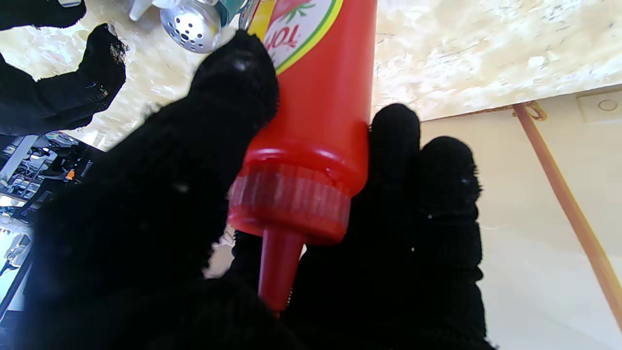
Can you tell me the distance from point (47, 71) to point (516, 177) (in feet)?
2.16

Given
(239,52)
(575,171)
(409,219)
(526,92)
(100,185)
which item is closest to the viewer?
(100,185)

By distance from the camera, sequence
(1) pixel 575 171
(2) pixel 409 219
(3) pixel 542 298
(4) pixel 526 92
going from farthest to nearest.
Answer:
(4) pixel 526 92, (1) pixel 575 171, (3) pixel 542 298, (2) pixel 409 219

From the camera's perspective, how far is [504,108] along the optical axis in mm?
309

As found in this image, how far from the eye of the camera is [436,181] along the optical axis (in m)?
0.09

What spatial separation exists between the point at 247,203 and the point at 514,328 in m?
0.26

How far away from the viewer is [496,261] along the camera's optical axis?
250mm

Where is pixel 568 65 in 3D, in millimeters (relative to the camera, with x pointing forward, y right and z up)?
(243, 243, 106)

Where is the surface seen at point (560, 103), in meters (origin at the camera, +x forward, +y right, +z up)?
(0.285, 0.275, 0.083)

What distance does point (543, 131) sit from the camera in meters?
0.28

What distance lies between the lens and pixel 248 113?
73 millimetres

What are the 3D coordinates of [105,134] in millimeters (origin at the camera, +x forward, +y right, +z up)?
(581, -447, 99)

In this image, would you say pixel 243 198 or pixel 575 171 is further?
pixel 575 171

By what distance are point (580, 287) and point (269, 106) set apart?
0.945ft

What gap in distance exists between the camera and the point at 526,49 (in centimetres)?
23.7

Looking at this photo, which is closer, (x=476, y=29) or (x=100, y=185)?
(x=100, y=185)

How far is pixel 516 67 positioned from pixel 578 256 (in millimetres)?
179

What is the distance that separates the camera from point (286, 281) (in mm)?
91

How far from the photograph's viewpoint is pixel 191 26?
0.17 metres

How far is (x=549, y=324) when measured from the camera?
0.21 metres

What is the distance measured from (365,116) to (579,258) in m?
0.25

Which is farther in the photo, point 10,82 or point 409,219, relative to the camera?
point 10,82

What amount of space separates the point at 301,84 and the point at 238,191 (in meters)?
0.04
